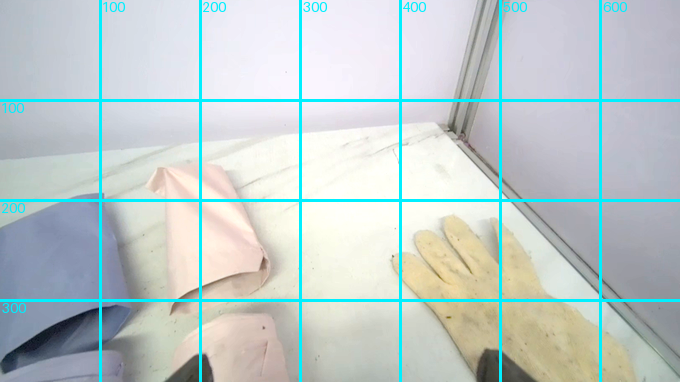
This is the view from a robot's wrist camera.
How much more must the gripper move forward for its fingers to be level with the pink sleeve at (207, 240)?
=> approximately 5.9 in
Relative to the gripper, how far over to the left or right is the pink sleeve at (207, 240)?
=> 4.9 in left
